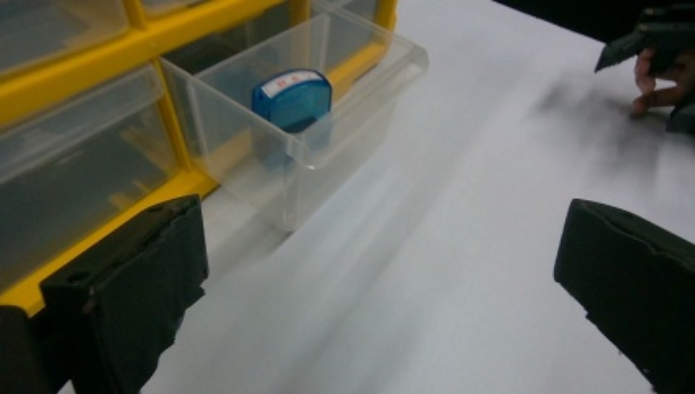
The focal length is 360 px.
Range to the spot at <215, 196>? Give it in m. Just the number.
0.253
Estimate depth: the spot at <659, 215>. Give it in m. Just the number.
0.302
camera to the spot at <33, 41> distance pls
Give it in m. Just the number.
0.130
